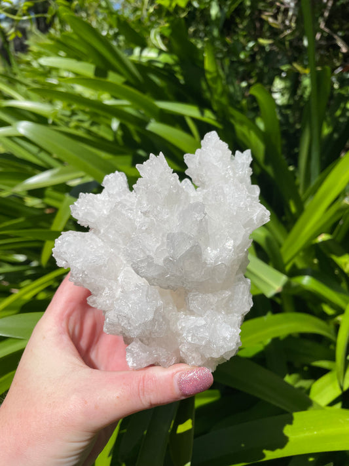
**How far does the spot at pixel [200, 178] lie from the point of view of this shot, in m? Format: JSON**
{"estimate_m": 0.274}

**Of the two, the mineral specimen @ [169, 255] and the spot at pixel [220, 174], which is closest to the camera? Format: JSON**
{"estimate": "mineral specimen @ [169, 255]"}

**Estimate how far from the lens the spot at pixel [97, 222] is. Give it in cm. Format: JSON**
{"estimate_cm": 26.7}

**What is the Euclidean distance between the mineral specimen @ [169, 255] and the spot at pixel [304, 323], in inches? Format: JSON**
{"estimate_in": 5.7}

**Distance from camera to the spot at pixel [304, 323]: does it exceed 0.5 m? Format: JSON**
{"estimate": false}

